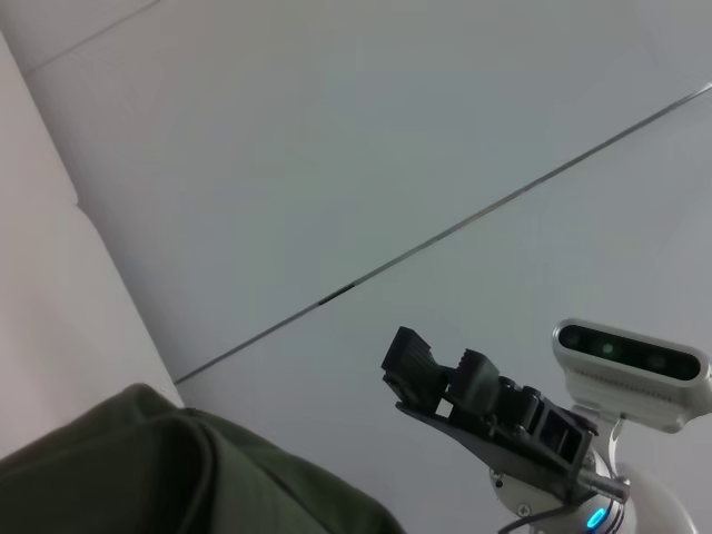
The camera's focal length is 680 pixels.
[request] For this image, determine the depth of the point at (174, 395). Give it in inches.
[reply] 25.9 in
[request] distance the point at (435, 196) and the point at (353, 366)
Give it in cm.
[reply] 20.3 cm
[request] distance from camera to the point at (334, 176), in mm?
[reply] 742 mm
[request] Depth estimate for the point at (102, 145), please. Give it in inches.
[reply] 30.0 in
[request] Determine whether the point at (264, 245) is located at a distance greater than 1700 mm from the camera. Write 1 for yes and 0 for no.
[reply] 0
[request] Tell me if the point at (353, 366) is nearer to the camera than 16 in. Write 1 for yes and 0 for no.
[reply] 0
